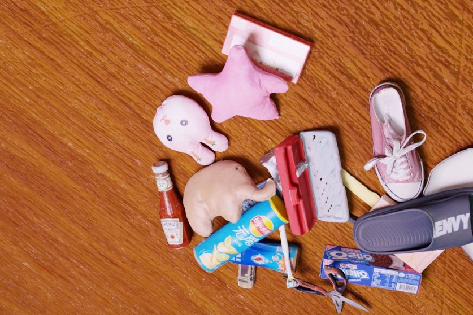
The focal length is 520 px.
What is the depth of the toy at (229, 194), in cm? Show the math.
Edges: (189, 224), (273, 180)
True size parallel to the image plane ≈ 19.4 cm
Size in the image = √((273 − 189)² + (224 − 180)²) = 95 px
Distance from the camera = focal length × true size / size in the image = 520 × 19.4 / 95 = 106.2 cm
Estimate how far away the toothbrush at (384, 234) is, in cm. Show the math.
Edges: (353, 231), (425, 231)
True size parallel to the image plane ≈ 14.8 cm
Size in the image = 425 − 353 = 72 px
Distance from the camera = focal length × true size / size in the image = 520 × 14.8 / 72 = 106.9 cm
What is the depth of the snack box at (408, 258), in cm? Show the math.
Edges: (372, 206), (430, 263)
True size parallel to the image plane ≈ 16.2 cm
Size in the image = √((430 − 372)² + (263 − 206)²) = 81 px
Distance from the camera = focal length × true size / size in the image = 520 × 16.2 / 81 = 104.0 cm
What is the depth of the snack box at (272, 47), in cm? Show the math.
Edges: (227, 31), (304, 63)
True size parallel to the image plane ≈ 15.3 cm
Size in the image = √((304 − 227)² + (63 − 31)²) = 83 px
Distance from the camera = focal length × true size / size in the image = 520 × 15.3 / 83 = 95.9 cm
